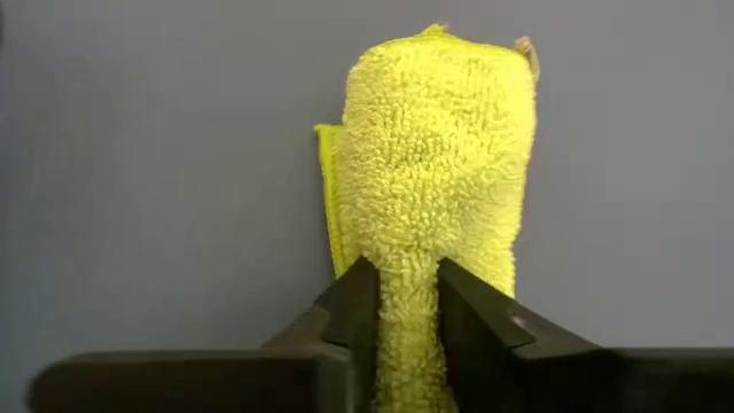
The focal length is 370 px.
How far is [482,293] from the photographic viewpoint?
79mm

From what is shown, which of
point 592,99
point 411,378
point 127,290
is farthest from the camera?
point 592,99

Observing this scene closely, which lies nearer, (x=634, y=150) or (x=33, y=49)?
(x=33, y=49)

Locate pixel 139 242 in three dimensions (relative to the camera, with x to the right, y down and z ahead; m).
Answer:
(-0.080, 0.011, 0.127)

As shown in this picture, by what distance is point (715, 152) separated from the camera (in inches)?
7.47

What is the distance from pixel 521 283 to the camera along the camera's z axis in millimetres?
156

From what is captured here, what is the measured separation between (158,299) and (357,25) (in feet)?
0.425

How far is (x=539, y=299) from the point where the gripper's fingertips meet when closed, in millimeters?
78

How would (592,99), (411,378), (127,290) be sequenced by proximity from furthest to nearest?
(592,99) > (127,290) > (411,378)

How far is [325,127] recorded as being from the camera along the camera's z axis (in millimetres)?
142

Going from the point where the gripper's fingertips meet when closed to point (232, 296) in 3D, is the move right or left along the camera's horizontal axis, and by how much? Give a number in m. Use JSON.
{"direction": "left", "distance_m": 0.058}

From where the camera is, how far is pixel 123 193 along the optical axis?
128 mm

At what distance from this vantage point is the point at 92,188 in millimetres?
127

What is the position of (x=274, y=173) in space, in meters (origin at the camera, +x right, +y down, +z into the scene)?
(-0.035, -0.014, 0.138)

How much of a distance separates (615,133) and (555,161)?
0.127 ft

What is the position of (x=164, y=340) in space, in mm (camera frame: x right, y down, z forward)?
(-70, 44, 125)

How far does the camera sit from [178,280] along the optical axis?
0.128m

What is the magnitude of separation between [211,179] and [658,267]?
0.200 metres

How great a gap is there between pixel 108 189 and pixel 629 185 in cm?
21.8

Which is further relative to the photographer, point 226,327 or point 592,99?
point 592,99

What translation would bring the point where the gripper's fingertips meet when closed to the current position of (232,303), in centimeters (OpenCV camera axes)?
(-5.8, 1.3, 1.9)

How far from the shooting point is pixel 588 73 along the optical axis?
0.584 ft

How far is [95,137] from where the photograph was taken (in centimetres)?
12.9

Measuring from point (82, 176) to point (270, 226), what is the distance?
66 millimetres

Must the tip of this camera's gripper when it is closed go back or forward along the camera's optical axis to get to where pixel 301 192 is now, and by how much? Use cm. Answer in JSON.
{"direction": "forward", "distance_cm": 3.0}

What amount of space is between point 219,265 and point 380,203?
0.067 meters

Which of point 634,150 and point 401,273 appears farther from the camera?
point 634,150
